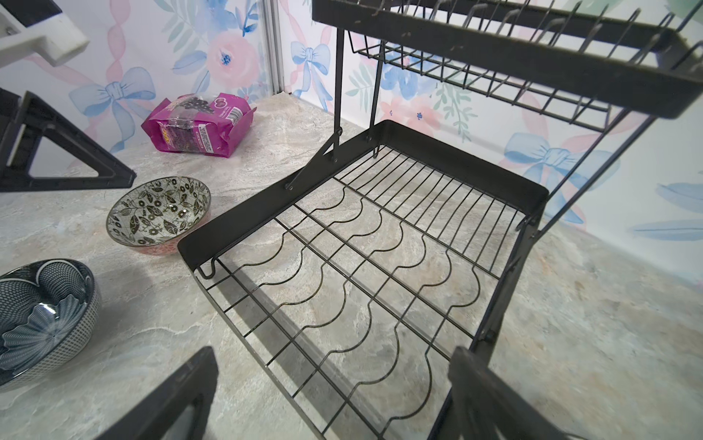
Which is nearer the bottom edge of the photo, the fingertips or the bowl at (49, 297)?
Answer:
the fingertips
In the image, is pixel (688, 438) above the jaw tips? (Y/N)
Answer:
N
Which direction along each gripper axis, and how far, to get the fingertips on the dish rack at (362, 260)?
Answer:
right: 3.4 centimetres, down: 10.8 centimetres and forward: 21.6 centimetres
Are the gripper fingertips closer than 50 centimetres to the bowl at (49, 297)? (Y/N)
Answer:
Y
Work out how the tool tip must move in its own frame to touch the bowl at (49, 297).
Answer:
left: 31.3 centimetres, down: 10.2 centimetres and forward: 13.9 centimetres
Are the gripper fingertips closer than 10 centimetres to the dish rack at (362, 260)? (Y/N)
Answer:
N
